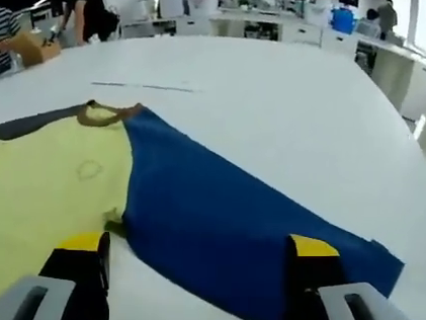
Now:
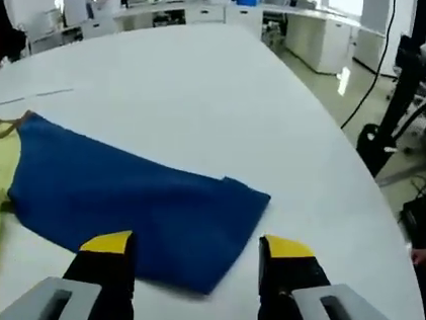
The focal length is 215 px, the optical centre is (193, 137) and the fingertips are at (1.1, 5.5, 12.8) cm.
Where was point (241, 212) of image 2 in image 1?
[378, 277]
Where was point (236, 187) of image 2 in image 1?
[381, 252]
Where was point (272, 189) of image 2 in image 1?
[401, 256]
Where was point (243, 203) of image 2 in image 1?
[385, 268]
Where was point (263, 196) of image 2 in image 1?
[399, 263]
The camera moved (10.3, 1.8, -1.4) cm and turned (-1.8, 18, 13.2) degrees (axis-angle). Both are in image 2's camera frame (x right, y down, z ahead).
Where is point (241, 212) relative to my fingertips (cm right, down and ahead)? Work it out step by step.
Match in image 1: (378, 277)
Lens distortion: too large to triangulate
Estimated depth ≈ 15.8 cm
Right of the camera ≈ 3.7 cm
Down from the camera ≈ 5.9 cm
From the fingertips = (right, down, depth) - fingertips = (3.7, 5.9, 15.8) - (1.1, 5.5, 12.8) = (2.6, 0.4, 3.0) cm
Between the fingers? no
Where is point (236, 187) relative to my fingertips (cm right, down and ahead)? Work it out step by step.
Match in image 1: (381, 252)
Lens distortion: too large to triangulate
Estimated depth ≈ 17.6 cm
Right of the camera ≈ 3.6 cm
Down from the camera ≈ 4.3 cm
From the fingertips = (right, down, depth) - fingertips = (3.6, 4.3, 17.6) - (1.1, 5.5, 12.8) = (2.5, -1.2, 4.8) cm
Between the fingers? no
